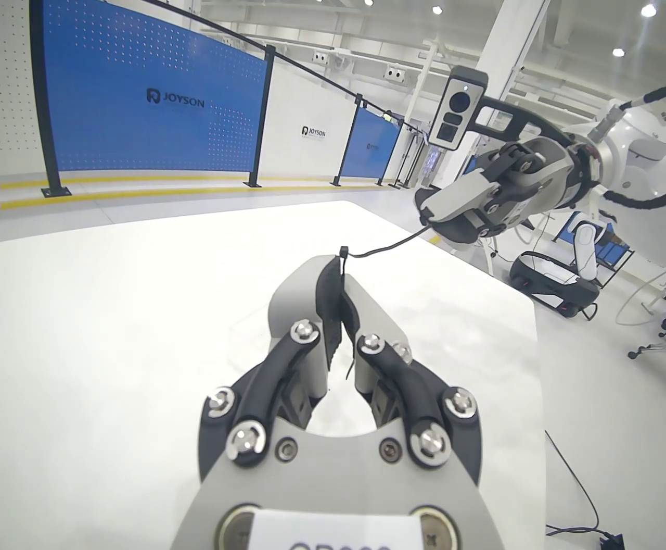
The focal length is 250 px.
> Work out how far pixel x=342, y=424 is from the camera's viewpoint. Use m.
~0.21 m
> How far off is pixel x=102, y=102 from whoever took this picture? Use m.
~1.31 m
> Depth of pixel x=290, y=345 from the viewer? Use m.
~0.09 m
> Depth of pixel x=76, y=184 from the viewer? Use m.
~1.43 m
